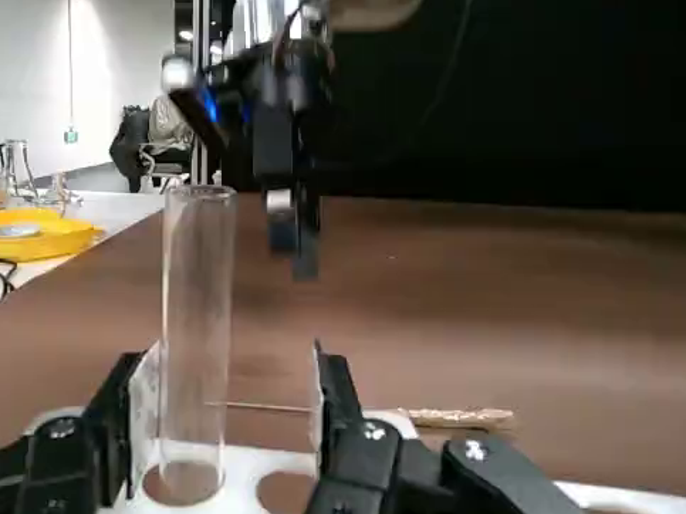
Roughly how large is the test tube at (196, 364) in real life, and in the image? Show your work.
True span ≈ 9.5 cm
Edge pixels: (193, 502), (200, 187)
Span in the image = √((200 - 193)² + (502 - 187)²) = 315 px
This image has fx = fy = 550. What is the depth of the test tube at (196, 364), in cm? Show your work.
Distance from the camera = focal length × true span / span in the image = 550 × 9.5 / 315 = 16.6 cm
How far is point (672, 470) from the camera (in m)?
0.31
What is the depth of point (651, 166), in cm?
119.7
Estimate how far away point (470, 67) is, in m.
1.24
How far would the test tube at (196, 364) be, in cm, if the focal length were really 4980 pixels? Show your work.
Distance from the camera = focal length × true span / span in the image = 4980 × 9.5 / 315 = 150.2 cm
